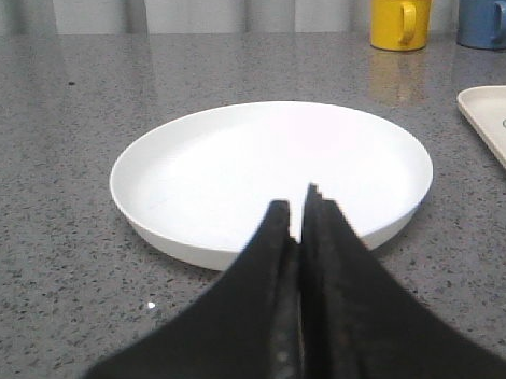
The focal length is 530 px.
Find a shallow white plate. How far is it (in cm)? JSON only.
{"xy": [229, 168], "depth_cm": 34.6}
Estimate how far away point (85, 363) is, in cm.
20.1
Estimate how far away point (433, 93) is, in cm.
48.2
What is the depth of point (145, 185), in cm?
31.5
